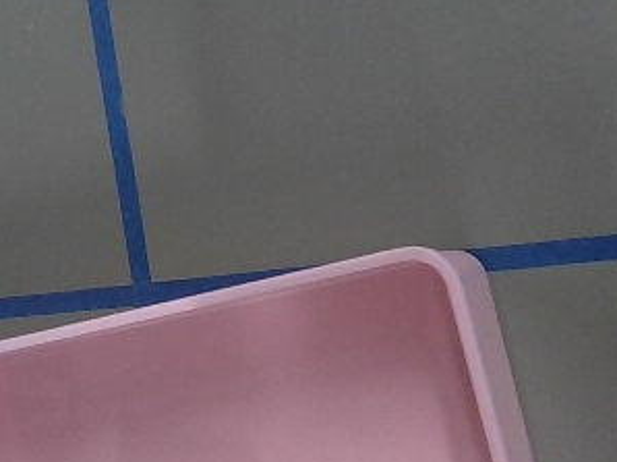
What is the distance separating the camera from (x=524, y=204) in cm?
37.3

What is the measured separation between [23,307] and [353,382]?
166 millimetres

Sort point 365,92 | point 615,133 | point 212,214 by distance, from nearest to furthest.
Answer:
point 615,133 < point 365,92 < point 212,214

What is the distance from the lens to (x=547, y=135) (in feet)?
1.208

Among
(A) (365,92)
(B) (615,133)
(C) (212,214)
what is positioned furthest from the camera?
(C) (212,214)

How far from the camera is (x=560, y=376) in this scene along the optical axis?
373mm

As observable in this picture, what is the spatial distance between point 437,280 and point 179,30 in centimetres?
15.6

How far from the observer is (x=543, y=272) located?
0.372 metres

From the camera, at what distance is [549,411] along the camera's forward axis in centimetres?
37.6

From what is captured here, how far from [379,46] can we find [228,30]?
0.068 metres

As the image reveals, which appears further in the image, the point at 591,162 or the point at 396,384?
the point at 396,384

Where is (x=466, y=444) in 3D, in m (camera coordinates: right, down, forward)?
(0.064, 0.086, 0.385)

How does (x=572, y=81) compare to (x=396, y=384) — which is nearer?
(x=572, y=81)

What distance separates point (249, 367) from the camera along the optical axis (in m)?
0.414

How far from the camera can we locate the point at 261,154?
408 millimetres

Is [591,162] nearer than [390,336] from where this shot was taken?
Yes

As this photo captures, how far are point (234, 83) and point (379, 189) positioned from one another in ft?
0.257

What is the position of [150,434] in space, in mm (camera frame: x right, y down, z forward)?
(-72, 92, 432)

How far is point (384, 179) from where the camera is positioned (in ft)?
1.282

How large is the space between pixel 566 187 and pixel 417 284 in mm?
70

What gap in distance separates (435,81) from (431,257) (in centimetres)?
11.6

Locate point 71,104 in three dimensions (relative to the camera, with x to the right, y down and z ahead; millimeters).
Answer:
(-109, -58, 437)

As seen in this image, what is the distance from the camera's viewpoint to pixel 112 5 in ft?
1.397
